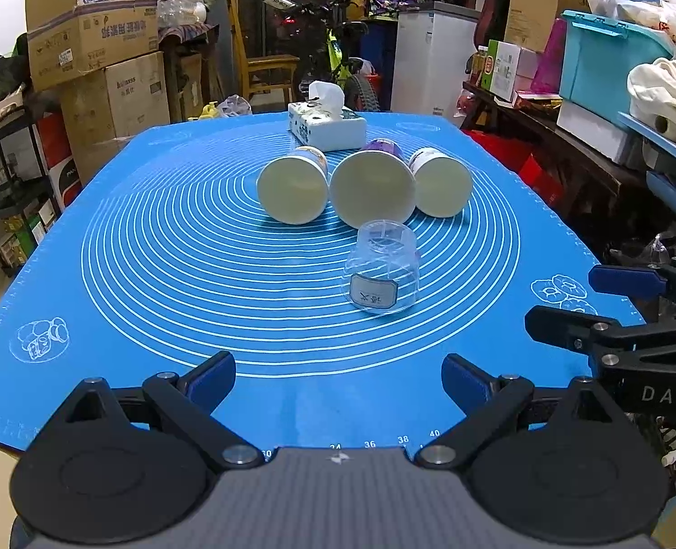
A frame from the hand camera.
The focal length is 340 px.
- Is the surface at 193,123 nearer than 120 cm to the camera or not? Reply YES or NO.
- YES
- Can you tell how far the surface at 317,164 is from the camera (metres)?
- About 0.317 m
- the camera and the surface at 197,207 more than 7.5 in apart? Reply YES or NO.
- YES
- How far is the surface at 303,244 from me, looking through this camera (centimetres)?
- About 31.3 cm
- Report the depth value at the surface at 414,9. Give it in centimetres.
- About 133.6 cm
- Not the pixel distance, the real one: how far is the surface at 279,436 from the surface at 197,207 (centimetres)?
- About 28.4 cm
